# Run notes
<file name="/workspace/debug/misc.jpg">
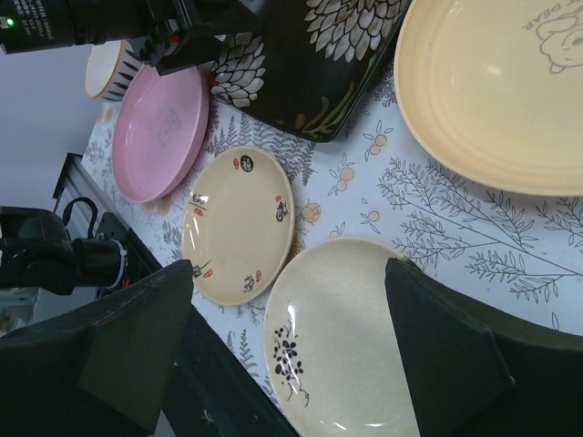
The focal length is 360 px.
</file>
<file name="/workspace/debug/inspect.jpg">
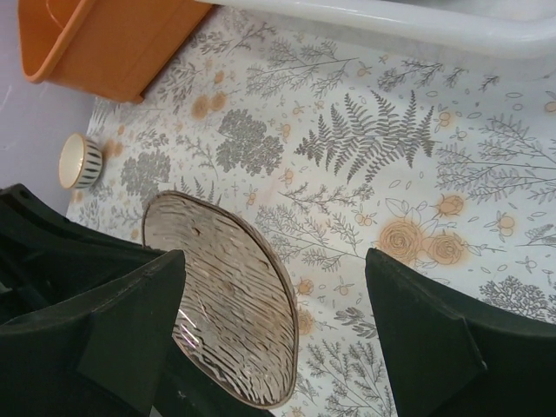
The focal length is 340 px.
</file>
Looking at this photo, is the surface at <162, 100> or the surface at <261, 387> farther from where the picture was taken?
surface at <162, 100>

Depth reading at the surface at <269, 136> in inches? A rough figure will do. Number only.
17

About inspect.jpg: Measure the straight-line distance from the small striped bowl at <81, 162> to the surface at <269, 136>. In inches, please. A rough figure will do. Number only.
16

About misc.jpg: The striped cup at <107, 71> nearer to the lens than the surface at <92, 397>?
No.

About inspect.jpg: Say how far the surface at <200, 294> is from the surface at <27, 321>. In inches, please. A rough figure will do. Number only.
8

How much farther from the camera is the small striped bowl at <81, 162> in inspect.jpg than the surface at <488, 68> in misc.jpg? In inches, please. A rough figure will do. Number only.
17

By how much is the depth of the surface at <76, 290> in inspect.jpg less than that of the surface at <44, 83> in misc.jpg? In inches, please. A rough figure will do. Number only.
13

